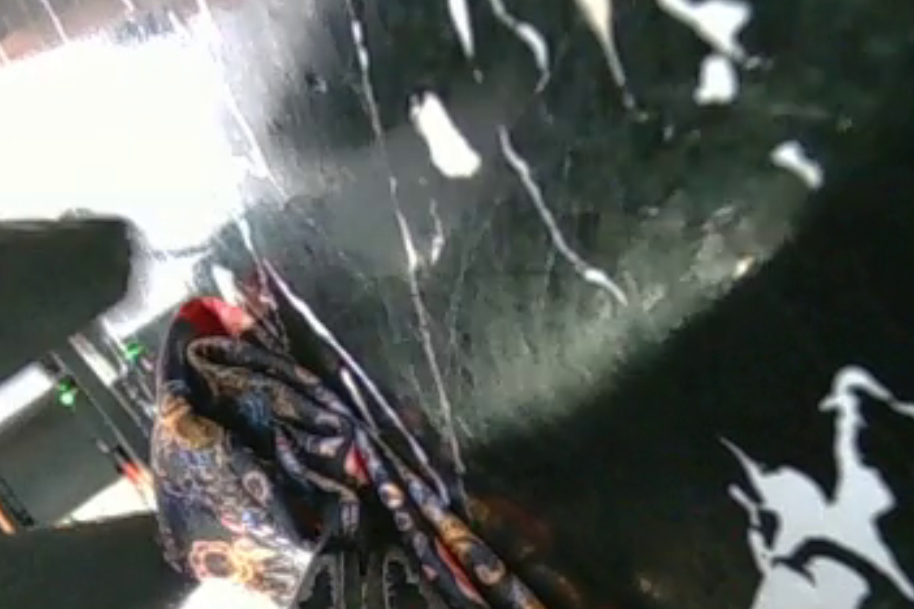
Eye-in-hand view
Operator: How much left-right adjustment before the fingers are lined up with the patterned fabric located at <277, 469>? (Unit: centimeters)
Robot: Approximately 1.2 centimeters to the left.
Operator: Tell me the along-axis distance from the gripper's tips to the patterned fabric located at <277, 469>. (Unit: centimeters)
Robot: Approx. 0.7 centimeters.
